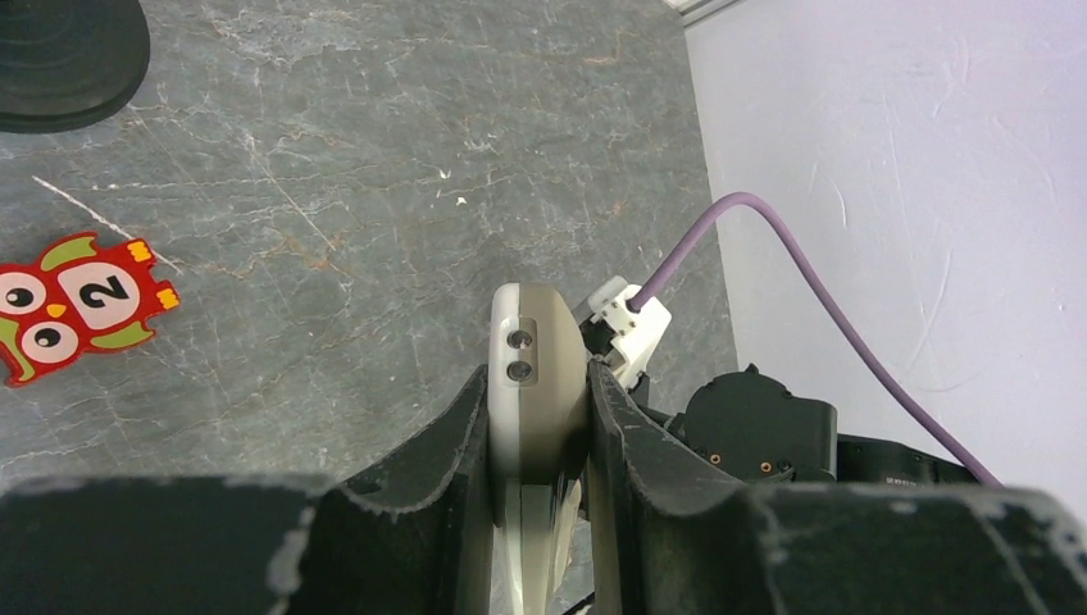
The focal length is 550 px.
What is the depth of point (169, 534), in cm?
3.2
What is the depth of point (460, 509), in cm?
7.4
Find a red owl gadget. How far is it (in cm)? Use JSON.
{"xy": [81, 300], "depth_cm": 24.0}
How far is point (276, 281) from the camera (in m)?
0.32
